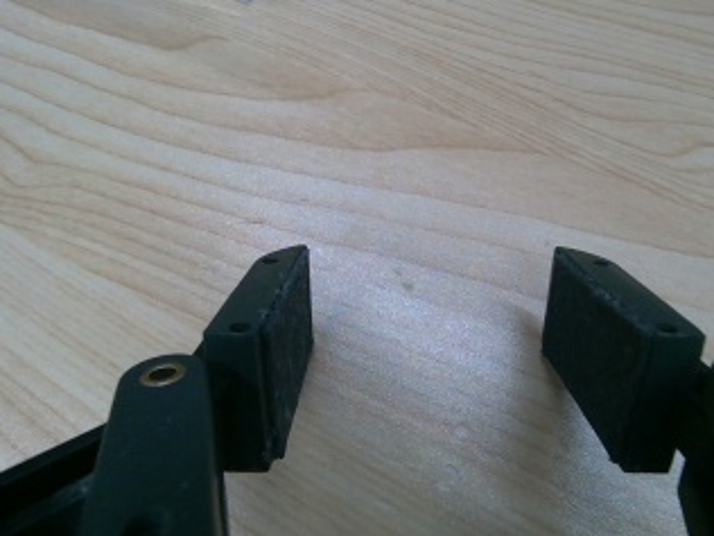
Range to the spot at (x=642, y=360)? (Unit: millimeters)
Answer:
approximately 65 millimeters
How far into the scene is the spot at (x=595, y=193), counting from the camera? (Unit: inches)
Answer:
approximately 5.0 inches
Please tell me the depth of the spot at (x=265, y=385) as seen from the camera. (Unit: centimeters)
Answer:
approximately 7.0 centimeters
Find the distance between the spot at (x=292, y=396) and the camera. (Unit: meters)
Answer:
approximately 0.082 meters
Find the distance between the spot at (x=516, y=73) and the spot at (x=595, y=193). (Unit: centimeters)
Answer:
approximately 4.9 centimeters
